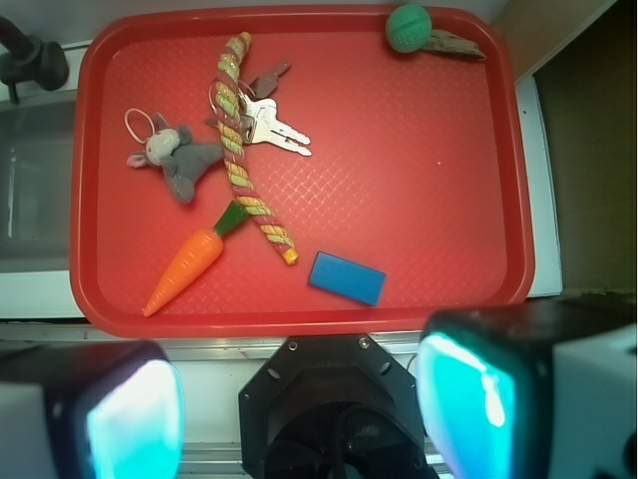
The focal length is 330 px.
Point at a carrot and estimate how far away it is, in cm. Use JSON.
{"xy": [186, 263], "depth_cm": 27.1}
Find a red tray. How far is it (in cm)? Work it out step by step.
Pixel: (478, 200)
Edges: (73, 176), (525, 164)
Apparent size = sqrt((525 - 73)^2 + (176 - 164)^2) = 452 px
Actual size ≈ 41.9 cm
Depth = focal length * actual size / apparent size = 330 * 41.9 / 452 = 30.6 cm
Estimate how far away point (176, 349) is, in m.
0.29
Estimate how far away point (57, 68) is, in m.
0.30
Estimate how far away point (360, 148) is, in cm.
30.6
